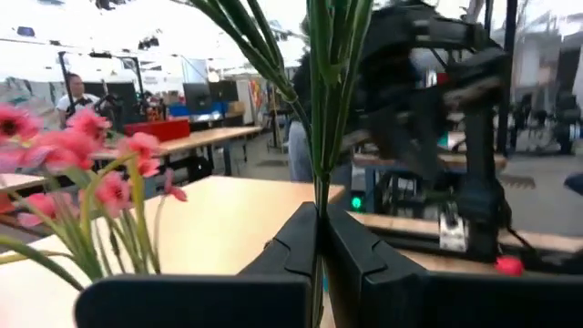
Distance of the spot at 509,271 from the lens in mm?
557 mm.
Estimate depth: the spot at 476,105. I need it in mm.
274 mm.
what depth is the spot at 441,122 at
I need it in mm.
259 mm.
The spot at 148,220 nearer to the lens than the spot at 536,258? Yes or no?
No.
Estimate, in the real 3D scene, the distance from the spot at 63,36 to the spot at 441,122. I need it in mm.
5556 mm.
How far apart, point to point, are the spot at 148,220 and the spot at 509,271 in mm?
1017 mm.
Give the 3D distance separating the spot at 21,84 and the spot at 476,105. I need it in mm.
5659 mm.
